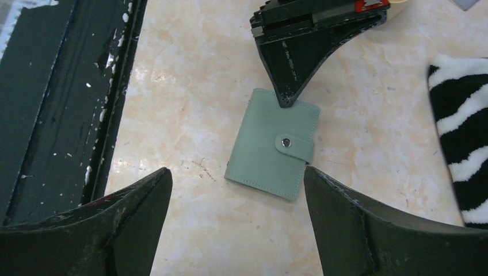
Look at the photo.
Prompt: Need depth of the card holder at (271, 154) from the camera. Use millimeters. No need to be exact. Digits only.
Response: 256

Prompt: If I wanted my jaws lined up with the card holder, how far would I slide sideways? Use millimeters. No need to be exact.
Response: right 32

